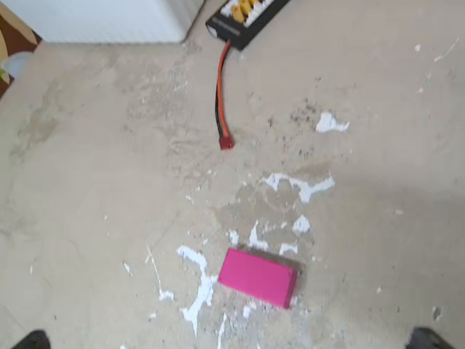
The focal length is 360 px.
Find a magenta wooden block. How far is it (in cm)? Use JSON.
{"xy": [266, 280], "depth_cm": 28.7}
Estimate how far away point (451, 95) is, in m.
0.314
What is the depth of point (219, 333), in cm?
29.6
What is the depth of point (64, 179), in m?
0.458
